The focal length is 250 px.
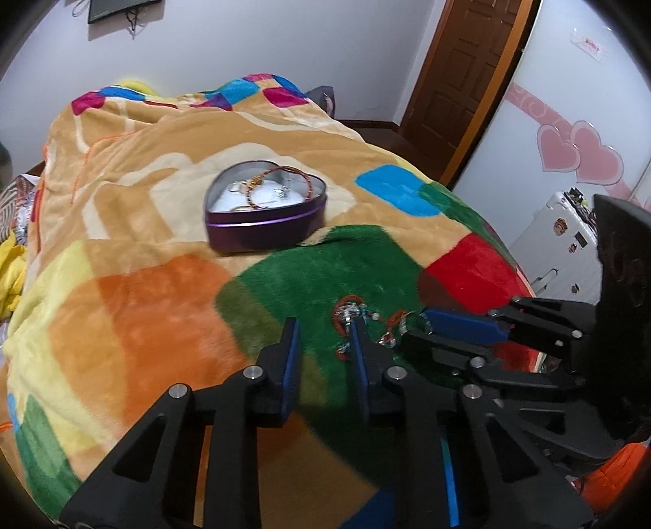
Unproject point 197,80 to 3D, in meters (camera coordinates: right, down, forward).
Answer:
(-0.693, -0.981, 0.947)

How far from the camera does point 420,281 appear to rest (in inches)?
7.38

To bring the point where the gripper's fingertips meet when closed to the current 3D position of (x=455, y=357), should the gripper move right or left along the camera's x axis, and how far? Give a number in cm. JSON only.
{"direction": "right", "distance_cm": 6.6}

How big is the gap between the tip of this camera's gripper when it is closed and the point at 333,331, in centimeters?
2.2

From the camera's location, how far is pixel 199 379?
97mm

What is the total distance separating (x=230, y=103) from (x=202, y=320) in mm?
677

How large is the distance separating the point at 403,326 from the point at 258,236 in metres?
0.12

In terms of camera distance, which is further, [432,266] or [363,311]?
[432,266]

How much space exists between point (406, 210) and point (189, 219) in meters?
0.21

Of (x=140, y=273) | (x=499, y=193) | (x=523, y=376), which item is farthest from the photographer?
(x=499, y=193)

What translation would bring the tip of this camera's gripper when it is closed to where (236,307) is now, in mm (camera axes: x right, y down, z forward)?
(-56, -7, 18)

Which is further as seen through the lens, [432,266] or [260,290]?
[432,266]

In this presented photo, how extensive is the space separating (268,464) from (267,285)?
0.11 meters

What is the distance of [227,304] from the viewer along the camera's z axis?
147mm

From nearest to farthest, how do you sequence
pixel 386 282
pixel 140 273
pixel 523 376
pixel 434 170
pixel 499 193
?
pixel 523 376, pixel 140 273, pixel 386 282, pixel 499 193, pixel 434 170

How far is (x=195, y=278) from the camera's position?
6.11 inches

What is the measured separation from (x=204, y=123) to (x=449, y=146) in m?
1.86

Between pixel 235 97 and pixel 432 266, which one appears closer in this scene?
pixel 432 266

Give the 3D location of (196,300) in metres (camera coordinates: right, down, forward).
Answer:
(-0.082, 0.024, 0.142)

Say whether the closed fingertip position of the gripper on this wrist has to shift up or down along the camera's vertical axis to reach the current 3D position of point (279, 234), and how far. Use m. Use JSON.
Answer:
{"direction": "up", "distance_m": 0.055}

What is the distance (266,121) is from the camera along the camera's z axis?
0.32m

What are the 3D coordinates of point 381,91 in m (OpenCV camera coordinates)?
(0.438, -1.374, 1.641)

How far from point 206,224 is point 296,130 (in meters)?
0.24

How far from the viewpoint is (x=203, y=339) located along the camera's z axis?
11.3 cm

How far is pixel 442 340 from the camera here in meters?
0.12

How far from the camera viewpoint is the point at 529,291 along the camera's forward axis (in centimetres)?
23.3

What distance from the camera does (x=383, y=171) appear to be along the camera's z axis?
11.63 inches
